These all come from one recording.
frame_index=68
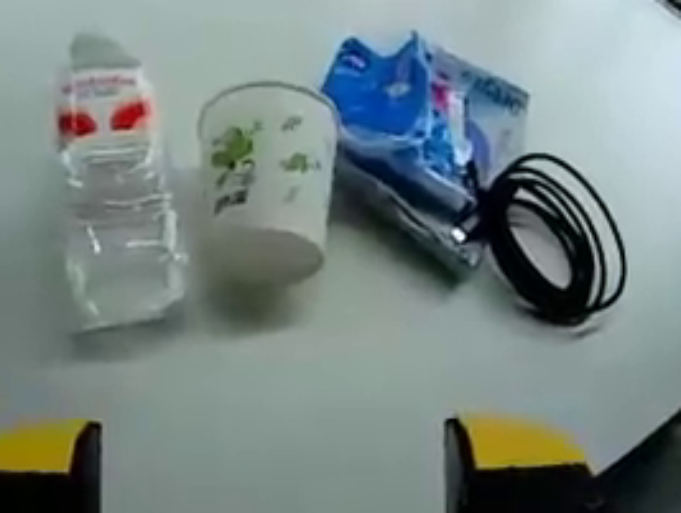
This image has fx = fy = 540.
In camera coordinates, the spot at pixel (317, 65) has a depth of 0.390 m.
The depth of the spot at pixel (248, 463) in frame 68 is 0.206 m.
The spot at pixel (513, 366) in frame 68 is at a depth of 0.280 m.
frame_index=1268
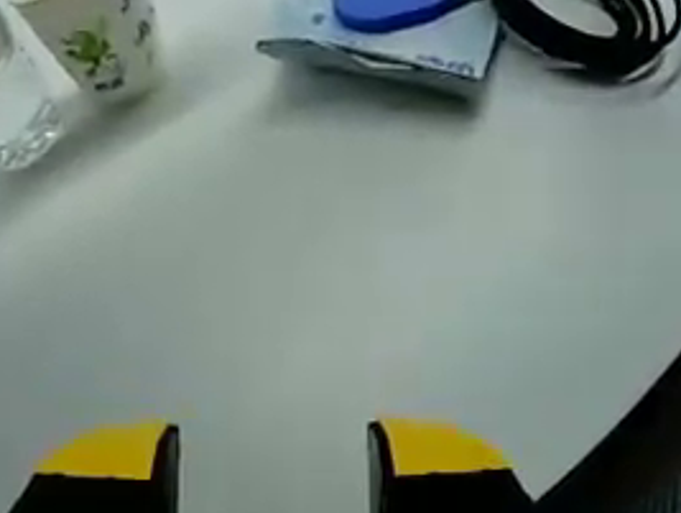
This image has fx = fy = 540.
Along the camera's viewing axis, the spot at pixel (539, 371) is 0.171 m out.
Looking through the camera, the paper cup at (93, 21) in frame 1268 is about 0.213 m away.
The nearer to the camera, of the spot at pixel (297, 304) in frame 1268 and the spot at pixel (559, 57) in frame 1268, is the spot at pixel (297, 304) in frame 1268.
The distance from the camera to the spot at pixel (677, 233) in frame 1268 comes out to 0.186 m.
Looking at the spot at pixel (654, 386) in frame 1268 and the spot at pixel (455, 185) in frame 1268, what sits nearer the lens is the spot at pixel (654, 386) in frame 1268.
